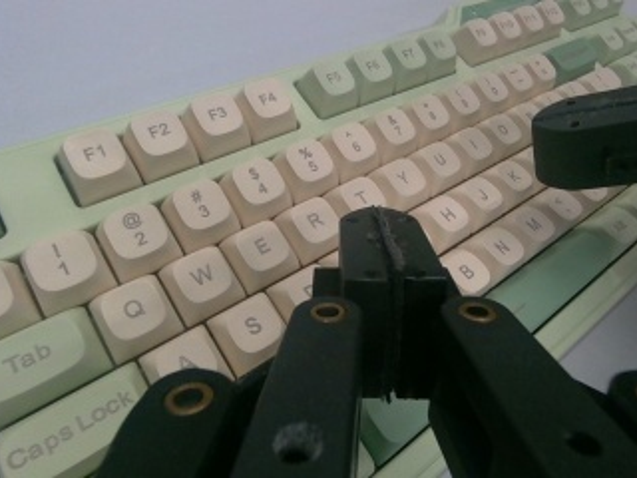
Question: Please give distance of the point at column 62, row 329 from the point at column 14, row 243. (Unit: mm) Number only.
Answer: 31

Question: Find the distance between the keyboard at pixel column 208, row 128 and the camera. (Unit: mm) Number only.
Answer: 135

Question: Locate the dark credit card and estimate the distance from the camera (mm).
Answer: no dark credit card visible

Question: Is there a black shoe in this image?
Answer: no

Question: How far is the point at column 24, row 98 away from the point at column 610, row 226? (Unit: mm) Number only.
Answer: 234

